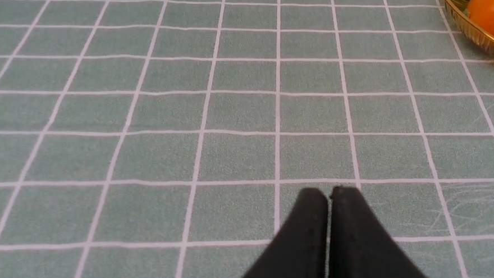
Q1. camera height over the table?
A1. 0.233 metres

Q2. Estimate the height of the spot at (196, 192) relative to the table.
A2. 0.000 metres

